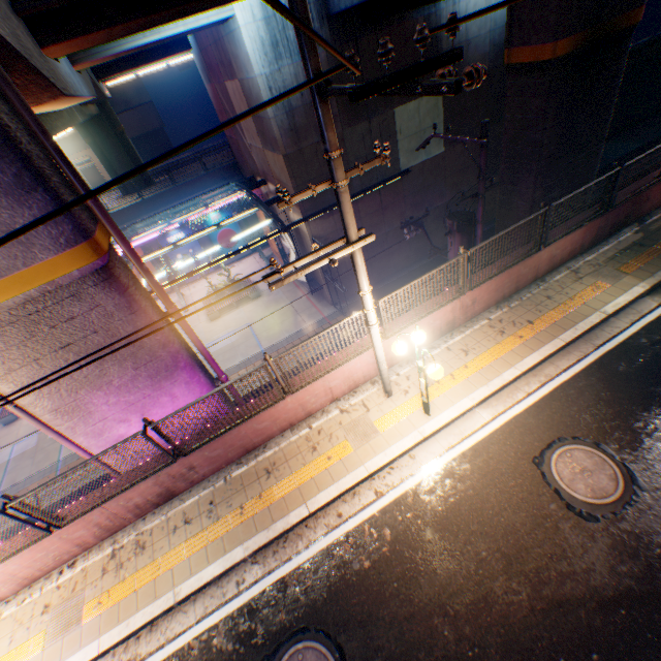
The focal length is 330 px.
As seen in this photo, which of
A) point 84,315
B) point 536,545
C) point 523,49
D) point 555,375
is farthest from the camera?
point 523,49

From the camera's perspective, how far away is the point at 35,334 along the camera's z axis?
5.96 meters

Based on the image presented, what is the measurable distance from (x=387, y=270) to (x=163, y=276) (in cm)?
1822

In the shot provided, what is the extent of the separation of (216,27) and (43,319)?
14.2 m

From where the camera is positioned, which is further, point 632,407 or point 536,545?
point 632,407

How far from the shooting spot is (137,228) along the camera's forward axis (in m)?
21.0

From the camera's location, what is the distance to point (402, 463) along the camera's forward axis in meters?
6.88

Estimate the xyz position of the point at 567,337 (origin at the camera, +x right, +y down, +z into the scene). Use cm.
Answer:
(562, 16, 784)

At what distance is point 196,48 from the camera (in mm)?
19281

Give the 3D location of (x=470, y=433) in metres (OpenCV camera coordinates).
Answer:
(2.96, 2.17, 6.98)

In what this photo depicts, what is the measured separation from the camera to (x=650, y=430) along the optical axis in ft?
20.2

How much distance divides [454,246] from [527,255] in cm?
305

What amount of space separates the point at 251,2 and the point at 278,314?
1468cm

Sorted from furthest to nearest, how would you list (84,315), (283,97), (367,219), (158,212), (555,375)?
(158,212) > (367,219) > (555,375) > (84,315) > (283,97)

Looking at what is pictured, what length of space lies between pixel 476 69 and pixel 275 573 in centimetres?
757

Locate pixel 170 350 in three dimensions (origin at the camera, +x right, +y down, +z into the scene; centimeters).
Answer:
(-356, 45, 738)

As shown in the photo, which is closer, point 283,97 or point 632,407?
point 283,97

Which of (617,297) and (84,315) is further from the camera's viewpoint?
(617,297)

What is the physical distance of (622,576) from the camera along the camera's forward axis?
4871mm

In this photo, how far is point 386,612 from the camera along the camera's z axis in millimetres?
5250

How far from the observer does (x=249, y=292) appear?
2362cm

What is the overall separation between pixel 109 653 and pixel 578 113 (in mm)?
16130

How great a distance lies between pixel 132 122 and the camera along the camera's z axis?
121 ft
